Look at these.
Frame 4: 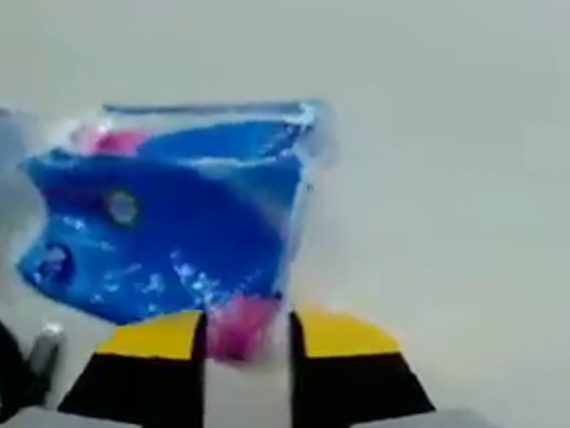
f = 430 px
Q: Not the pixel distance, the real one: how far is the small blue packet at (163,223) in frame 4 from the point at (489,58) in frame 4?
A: about 16.6 cm
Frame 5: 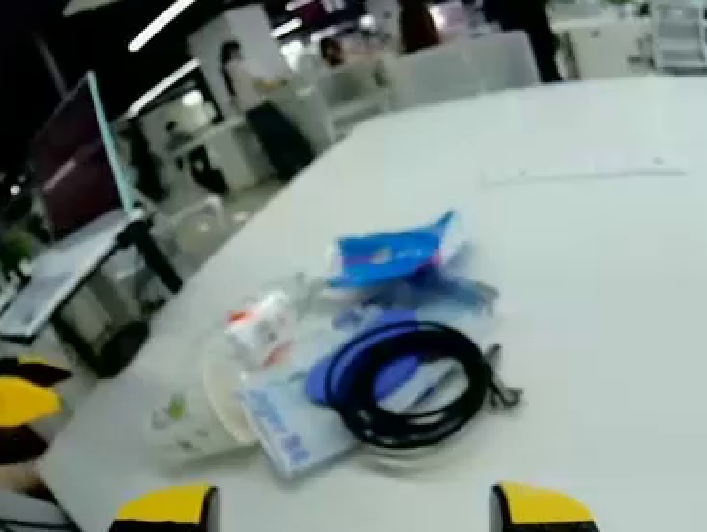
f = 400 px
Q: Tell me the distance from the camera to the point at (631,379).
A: about 21.5 cm
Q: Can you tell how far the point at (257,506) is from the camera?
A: about 24.3 cm
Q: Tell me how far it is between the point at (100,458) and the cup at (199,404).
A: about 20.2 cm
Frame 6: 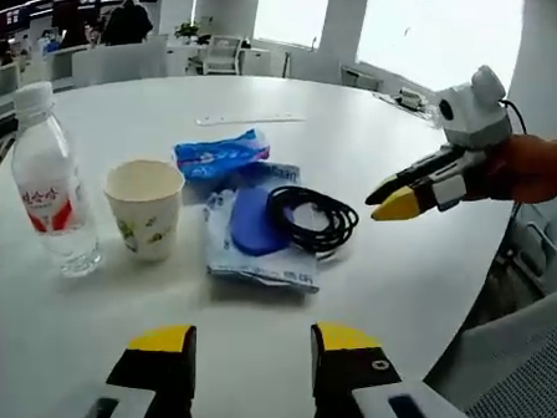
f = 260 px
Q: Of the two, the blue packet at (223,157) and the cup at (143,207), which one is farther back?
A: the blue packet
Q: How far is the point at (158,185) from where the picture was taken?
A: about 23.0 cm
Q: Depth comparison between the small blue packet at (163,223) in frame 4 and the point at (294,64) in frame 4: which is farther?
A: the point at (294,64) in frame 4
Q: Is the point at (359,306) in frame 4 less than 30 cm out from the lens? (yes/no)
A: yes
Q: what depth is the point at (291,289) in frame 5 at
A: about 48.5 cm
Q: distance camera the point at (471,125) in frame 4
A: about 17.1 cm
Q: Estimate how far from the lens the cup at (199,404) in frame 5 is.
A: about 27.6 cm
